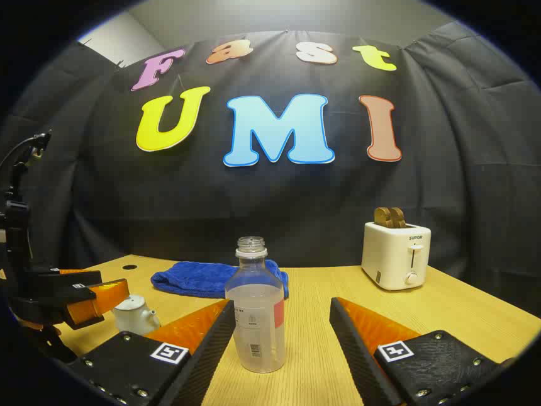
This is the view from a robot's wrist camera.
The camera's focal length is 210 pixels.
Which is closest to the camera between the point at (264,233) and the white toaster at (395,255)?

The white toaster at (395,255).

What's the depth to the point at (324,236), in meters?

0.637 m.

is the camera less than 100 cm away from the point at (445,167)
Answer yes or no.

Yes.

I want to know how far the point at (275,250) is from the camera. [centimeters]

66.0 cm.

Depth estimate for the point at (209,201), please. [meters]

0.692 m.

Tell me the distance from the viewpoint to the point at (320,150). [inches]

25.2 in.

